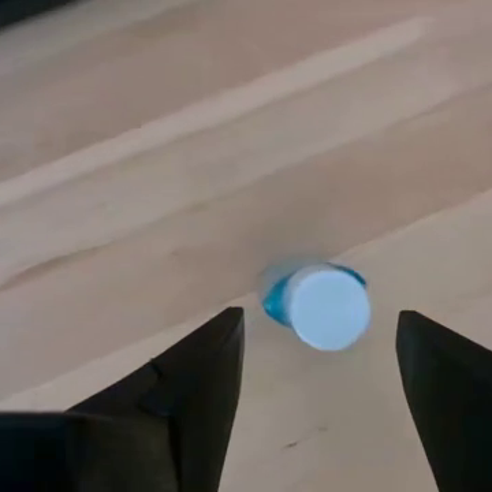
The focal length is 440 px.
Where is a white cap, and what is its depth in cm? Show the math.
Position in the image: (315, 304)
Opposite edges: (286, 308), (371, 308)
Size in pixels = 371 - 286 = 85 px
Actual size ≈ 2.3 cm
Depth = focal length * actual size / size in pixels = 440 * 2.3 / 85 = 11.9 cm
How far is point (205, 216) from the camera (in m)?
0.210
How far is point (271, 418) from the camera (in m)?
0.209
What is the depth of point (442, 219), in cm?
21.5
